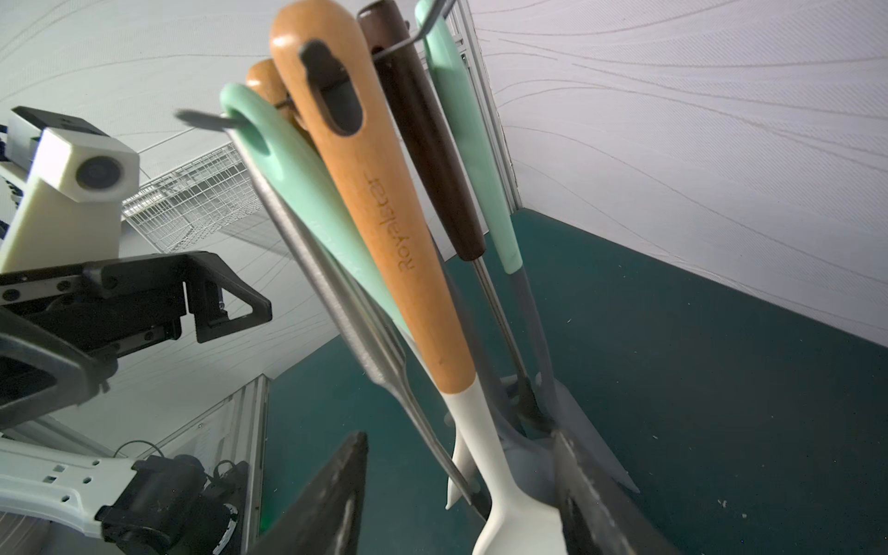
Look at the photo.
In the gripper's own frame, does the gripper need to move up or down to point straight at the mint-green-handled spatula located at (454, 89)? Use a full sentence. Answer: In the tool frame, pointing straight at the mint-green-handled spatula located at (454, 89) requires the gripper to move up.
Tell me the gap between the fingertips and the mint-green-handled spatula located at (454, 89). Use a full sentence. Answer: The mint-green-handled spatula located at (454, 89) sits 120 millimeters from the gripper's fingertips.
